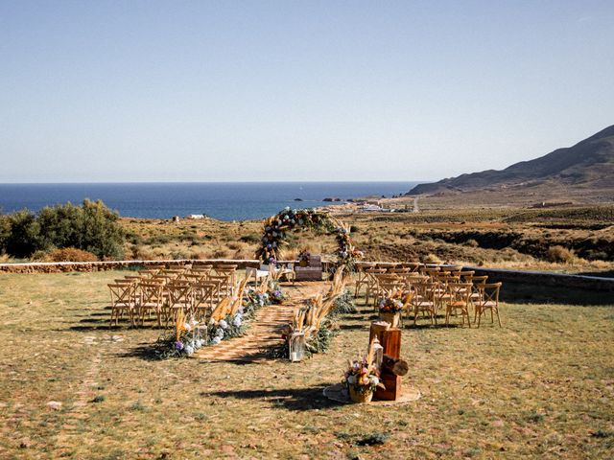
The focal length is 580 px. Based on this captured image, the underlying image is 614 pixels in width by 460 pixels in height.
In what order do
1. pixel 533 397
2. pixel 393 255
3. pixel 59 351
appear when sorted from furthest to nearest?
1. pixel 393 255
2. pixel 59 351
3. pixel 533 397

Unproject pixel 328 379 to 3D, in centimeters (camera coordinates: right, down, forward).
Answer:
(31, 214, 829)

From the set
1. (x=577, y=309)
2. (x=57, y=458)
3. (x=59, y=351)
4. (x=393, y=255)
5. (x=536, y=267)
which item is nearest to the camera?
(x=57, y=458)

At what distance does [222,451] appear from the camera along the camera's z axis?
572 cm

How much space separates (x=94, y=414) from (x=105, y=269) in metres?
14.4

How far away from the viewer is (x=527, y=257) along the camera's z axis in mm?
33094

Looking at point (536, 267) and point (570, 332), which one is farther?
point (536, 267)

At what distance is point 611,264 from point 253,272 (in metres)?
15.1

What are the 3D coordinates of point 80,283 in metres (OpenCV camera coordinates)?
(-6.84, 1.61, 17.52)

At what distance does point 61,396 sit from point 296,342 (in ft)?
11.8

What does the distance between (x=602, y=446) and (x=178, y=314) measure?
6484 millimetres

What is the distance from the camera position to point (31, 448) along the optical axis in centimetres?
569

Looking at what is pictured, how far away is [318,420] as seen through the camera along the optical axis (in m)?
6.67

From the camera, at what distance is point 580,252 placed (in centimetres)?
3388

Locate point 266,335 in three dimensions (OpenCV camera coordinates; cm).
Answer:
(-77, 201, 1104)

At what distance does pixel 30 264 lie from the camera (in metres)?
19.0

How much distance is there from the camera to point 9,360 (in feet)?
29.3

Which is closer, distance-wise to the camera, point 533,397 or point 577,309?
point 533,397

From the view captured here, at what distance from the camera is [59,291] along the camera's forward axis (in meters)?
15.9

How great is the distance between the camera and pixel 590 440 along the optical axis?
6.03m

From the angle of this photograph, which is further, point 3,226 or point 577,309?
point 3,226

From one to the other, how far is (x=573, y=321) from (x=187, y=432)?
9.51m

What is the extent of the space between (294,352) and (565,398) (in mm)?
4015
